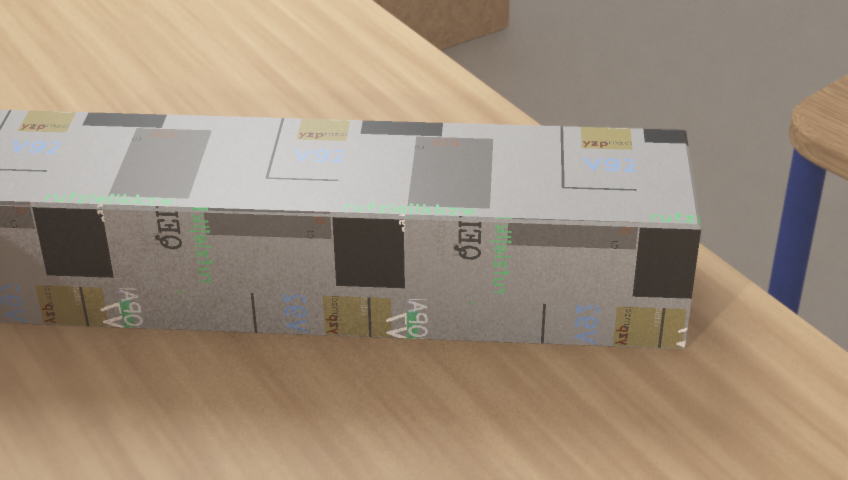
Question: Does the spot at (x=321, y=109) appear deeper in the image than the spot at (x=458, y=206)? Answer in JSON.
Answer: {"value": true}

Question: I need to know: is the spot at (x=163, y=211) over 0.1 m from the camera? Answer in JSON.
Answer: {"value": true}

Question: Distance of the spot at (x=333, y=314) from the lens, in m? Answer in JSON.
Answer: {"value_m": 0.329}

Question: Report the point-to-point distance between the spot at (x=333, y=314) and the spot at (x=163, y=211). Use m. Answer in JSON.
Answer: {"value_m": 0.046}

